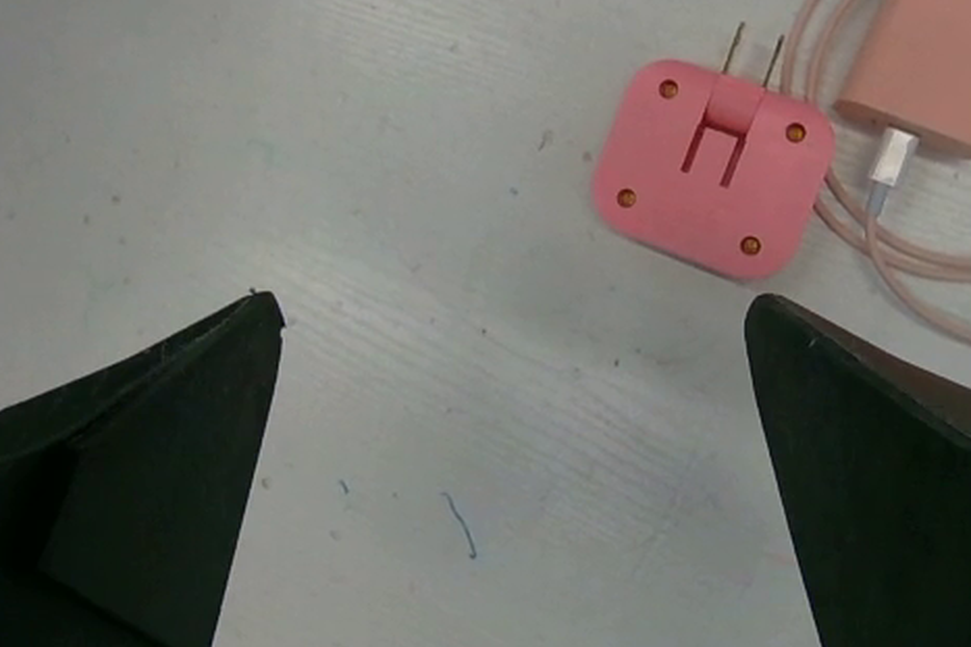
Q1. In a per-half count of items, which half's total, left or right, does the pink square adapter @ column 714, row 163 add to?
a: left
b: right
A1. b

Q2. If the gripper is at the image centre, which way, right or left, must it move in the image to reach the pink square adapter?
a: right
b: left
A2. a

